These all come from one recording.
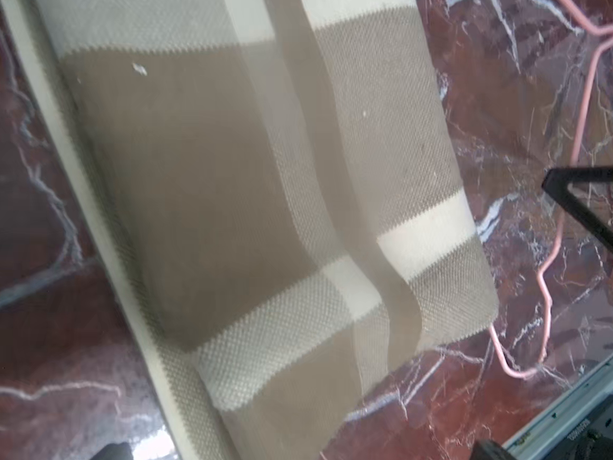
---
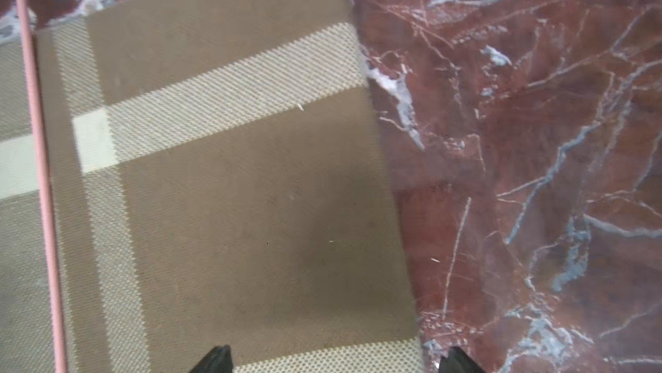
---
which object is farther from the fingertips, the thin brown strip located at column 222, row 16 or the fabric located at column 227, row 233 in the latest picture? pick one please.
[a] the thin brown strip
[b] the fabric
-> a
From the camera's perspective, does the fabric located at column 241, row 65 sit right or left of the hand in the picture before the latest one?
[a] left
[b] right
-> a
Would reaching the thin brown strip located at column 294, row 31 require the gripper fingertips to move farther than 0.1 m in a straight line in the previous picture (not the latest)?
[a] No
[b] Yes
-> b
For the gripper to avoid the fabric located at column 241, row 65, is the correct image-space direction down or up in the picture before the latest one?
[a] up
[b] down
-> b
